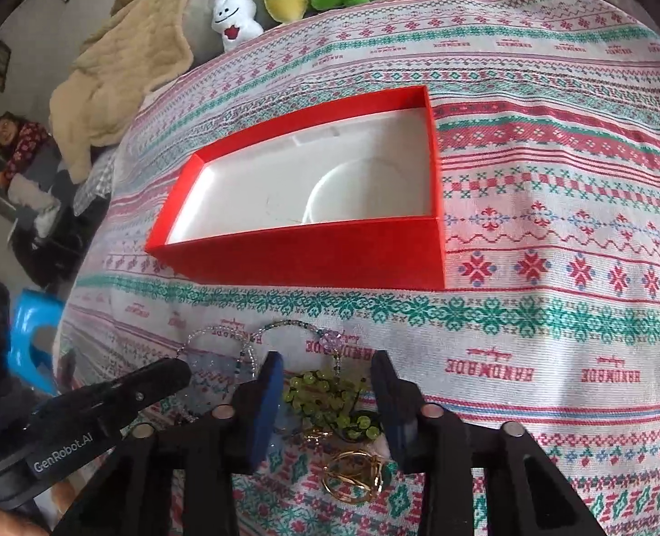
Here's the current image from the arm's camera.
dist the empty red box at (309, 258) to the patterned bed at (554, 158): 164 millimetres
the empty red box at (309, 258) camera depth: 129 millimetres
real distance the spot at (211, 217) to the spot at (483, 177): 176 millimetres
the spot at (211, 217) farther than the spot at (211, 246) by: 40 millimetres
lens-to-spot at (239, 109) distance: 283 millimetres
